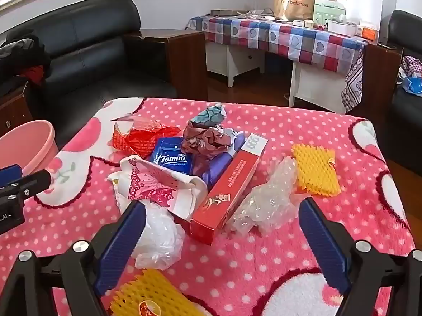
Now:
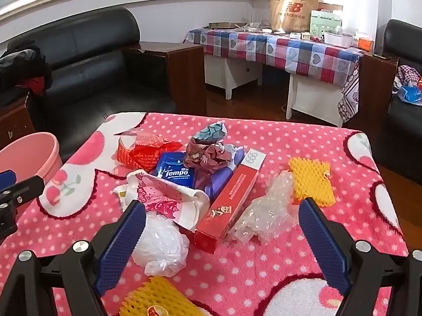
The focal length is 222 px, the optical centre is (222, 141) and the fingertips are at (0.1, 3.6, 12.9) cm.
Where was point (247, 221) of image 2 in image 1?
[247, 211]
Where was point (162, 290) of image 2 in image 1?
[155, 284]
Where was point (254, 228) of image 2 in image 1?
[254, 218]
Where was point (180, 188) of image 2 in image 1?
[175, 174]
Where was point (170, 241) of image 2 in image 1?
[163, 232]
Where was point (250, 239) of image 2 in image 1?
[250, 230]
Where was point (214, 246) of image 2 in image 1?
[211, 237]
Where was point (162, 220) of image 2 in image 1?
[156, 209]
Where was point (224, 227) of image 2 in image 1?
[222, 216]
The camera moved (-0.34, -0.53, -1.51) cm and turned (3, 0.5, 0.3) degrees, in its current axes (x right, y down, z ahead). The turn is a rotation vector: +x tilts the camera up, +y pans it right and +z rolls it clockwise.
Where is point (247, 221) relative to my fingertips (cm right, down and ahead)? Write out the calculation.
Same point in image 1: (247, 211)
Lens distortion: small
Corrected for the turn = (247, 211) rotated by (-3, -0.5, -0.3) degrees = (246, 224)
Parallax in y = 224 - 221 = 3 px, too small to triangulate
Estimated depth ~ 19.8 cm
Right of the camera ~ 2.4 cm
Down from the camera ~ 7.6 cm
Offset = (right, down, depth) - fingertips = (2.4, 7.6, 19.8) - (0.1, 3.6, 12.9) = (2.3, 4.0, 6.9) cm
Between the fingers? no
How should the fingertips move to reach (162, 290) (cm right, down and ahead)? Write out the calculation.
Same point in image 1: (155, 284)
Lens distortion: too large to triangulate
Estimated depth ~ 15.8 cm
Right of the camera ~ -5.3 cm
Down from the camera ~ 13.2 cm
Offset = (right, down, depth) - fingertips = (-5.3, 13.2, 15.8) - (0.1, 3.6, 12.9) = (-5.4, 9.6, 2.9) cm
Between the fingers? no
